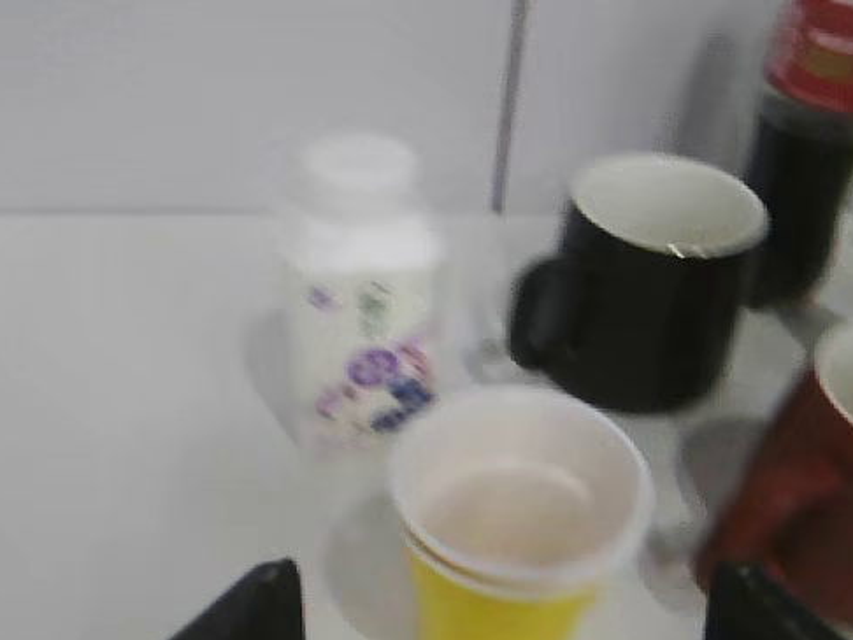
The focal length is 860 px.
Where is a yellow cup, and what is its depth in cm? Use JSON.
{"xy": [501, 614], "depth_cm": 22.9}
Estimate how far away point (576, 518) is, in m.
0.259
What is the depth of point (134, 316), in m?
0.405
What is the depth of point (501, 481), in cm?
26.7
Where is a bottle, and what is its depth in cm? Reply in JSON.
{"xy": [360, 246], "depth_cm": 29.0}
